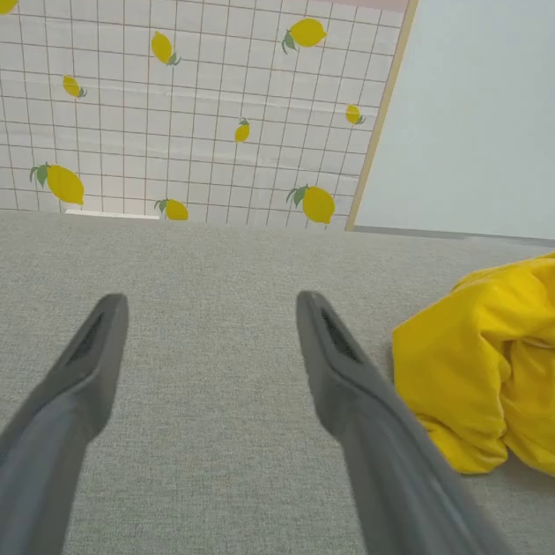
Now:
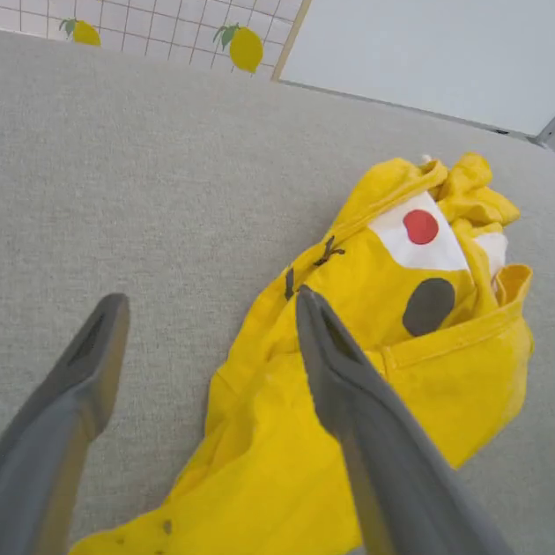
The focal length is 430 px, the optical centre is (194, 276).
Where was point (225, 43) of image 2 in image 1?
[297, 202]
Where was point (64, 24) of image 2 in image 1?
[158, 204]
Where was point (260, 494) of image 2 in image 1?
out of view
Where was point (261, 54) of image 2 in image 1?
[332, 206]
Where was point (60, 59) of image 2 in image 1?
[137, 233]
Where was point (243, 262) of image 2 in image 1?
[293, 405]
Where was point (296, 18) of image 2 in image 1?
[362, 172]
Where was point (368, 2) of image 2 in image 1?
[434, 149]
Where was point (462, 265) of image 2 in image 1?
moved
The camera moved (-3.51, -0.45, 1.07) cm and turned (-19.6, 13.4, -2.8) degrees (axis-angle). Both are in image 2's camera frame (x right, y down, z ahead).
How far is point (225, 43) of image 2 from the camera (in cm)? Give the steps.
In image 1: (297, 202)
Lens distortion: small
Without the rotation = (297, 202) rotated by (19.6, -13.4, 2.8) degrees = (208, 42)
Shift in x = 208 - 225 = -17 px
Pixels from centre = 208 - 194 = 14 px
Depth = (focal length × move right - pixels from centre × move ahead) / shift = (430 × (-3.51) - 14 × 1.07) / (-17) = (-1509.3 - 14.98) / (-17) = -1524.28 / (-17) = 89.7 cm
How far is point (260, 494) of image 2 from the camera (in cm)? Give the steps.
In image 1: out of view, so can't triangulate
Depth by eye ≈ 16.0 cm
